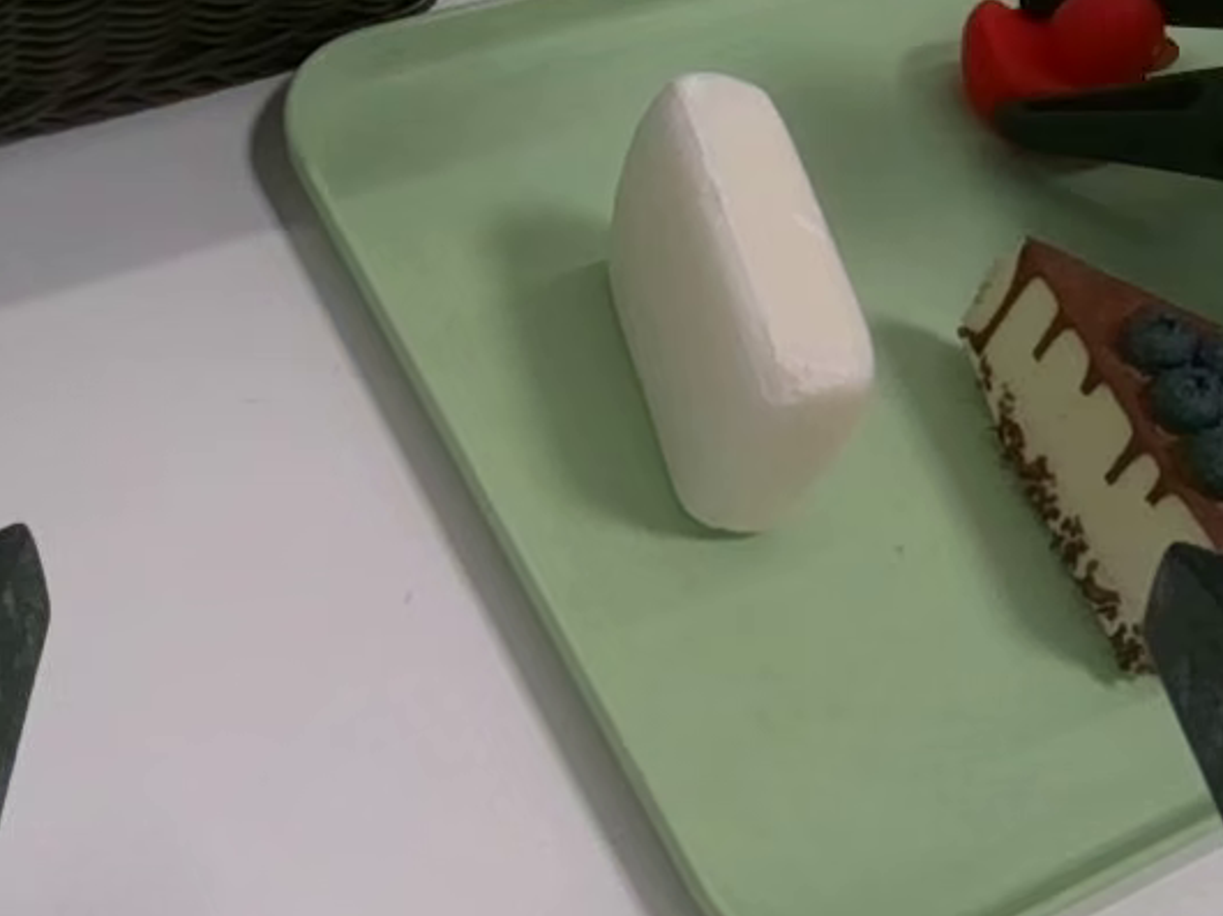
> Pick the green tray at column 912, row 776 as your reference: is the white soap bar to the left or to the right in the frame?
left
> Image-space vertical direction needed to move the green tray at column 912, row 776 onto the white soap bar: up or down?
up
